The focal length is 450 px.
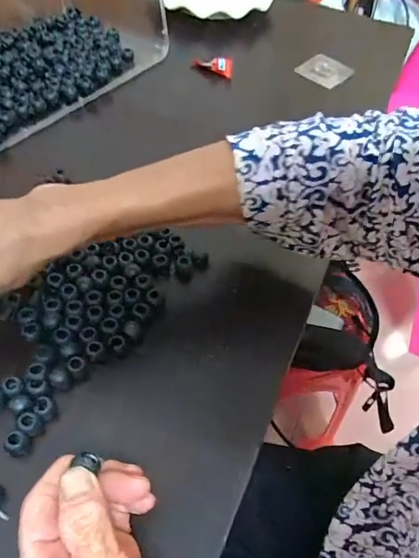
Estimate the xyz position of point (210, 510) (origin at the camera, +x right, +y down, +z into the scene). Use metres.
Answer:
(0.000, 0.151, 0.278)

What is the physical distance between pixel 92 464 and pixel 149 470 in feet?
0.27

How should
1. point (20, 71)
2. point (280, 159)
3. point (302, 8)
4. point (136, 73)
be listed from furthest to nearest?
point (302, 8)
point (136, 73)
point (20, 71)
point (280, 159)

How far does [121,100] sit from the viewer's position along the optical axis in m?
0.58

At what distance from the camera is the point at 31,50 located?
0.55m

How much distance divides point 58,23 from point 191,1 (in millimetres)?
317

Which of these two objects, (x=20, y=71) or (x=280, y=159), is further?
(x=20, y=71)

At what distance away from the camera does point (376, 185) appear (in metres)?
0.30

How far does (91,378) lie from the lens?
12.62 inches

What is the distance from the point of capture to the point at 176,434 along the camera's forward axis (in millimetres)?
314

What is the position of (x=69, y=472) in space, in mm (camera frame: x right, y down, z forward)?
(-69, 97, 215)

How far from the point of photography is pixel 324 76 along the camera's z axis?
2.003ft

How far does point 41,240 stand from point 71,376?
0.10 metres

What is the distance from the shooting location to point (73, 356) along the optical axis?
0.32m

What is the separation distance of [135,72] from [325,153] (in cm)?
36.0

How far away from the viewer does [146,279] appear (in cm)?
36.7

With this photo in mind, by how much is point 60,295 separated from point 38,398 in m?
0.09

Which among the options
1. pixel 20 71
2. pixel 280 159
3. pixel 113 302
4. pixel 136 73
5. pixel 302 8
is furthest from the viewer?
pixel 302 8

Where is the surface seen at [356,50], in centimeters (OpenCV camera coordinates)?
(25.4, -38.7, 82.6)

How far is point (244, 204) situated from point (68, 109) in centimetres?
30.8

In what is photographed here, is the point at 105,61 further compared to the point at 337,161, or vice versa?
the point at 105,61

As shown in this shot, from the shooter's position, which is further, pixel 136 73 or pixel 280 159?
pixel 136 73

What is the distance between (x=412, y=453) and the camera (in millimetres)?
295
